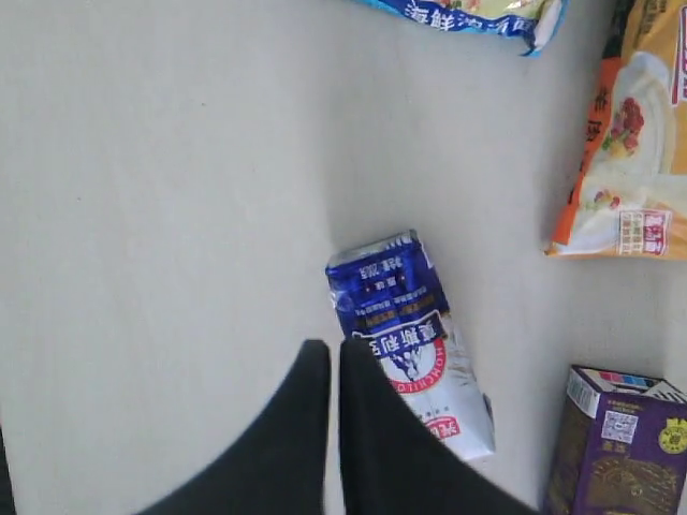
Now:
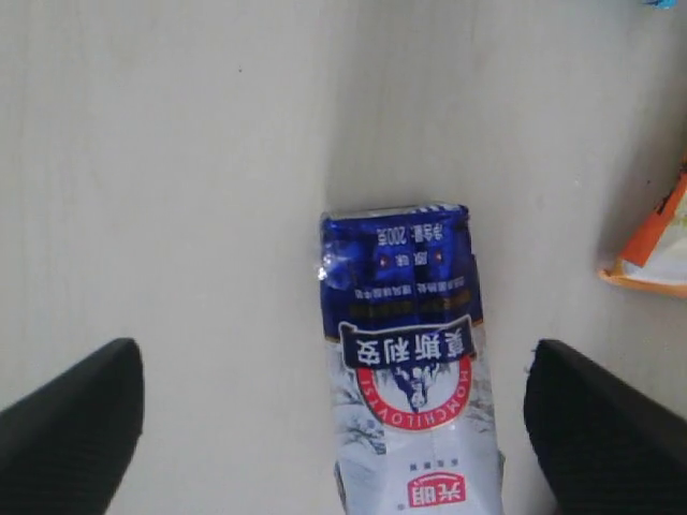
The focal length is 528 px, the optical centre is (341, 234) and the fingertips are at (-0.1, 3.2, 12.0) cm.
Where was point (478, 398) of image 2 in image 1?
[453, 364]
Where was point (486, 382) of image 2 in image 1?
[459, 351]
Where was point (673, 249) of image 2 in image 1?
[585, 228]
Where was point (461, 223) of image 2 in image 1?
[415, 251]
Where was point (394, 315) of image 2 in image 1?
[383, 321]
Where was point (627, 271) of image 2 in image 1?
[558, 250]
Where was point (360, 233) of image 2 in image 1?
[348, 273]
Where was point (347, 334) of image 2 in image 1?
[358, 339]
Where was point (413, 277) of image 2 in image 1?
[390, 294]
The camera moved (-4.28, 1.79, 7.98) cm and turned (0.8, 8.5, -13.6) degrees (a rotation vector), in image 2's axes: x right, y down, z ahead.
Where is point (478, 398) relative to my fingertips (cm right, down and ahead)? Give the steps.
In image 1: (453, 364)
Lens distortion: small
Corrected for the turn = (453, 364) rotated by (-0.8, -8.5, 13.6) degrees = (340, 383)
Disparity in x = 340 - 478 = -138 px
Pixels from centre = 340 - 341 = -1 px
Depth = (focal length * move right - pixels from centre * move ahead) / disparity = (528 * (-4.28) - (-1) * 7.98) / (-138) = (-2259.84 - (-7.98)) / (-138) = -2251.86 / (-138) = 16.3 cm
Right of the camera = (x - centre x) * depth / focal length = (478 - 341) * 16.3 / 528 = 4.2 cm
Down from the camera = (y - centre y) * depth / focal length = (398 - 234) * 16.3 / 528 = 5.1 cm
Offset = (right, down, depth) - fingertips = (4.2, 5.1, 16.3) - (-0.1, 3.2, 12.0) = (4.3, 1.9, 4.3) cm
Between the fingers? no
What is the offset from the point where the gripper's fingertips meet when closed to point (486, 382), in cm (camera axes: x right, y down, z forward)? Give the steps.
In image 1: (459, 351)
Lens distortion: small
Corrected for the turn = (459, 351) rotated by (-0.8, -8.5, 13.6) degrees = (349, 372)
Disparity in x = 349 - 486 = -137 px
Pixels from centre = 349 - 341 = 8 px
Depth = (focal length * move right - pixels from centre * move ahead) / disparity = (528 * (-4.28) - 8 * 7.98) / (-137) = (-2259.84 - 63.84) / (-137) = -2323.68 / (-137) = 17.0 cm
Right of the camera = (x - centre x) * depth / focal length = (486 - 341) * 17.0 / 528 = 4.7 cm
Down from the camera = (y - centre y) * depth / focal length = (382 - 234) * 17.0 / 528 = 4.8 cm
Offset = (right, down, depth) - fingertips = (4.7, 4.8, 17.0) - (-0.1, 3.2, 12.0) = (4.8, 1.6, 5.0) cm
Between the fingers? no
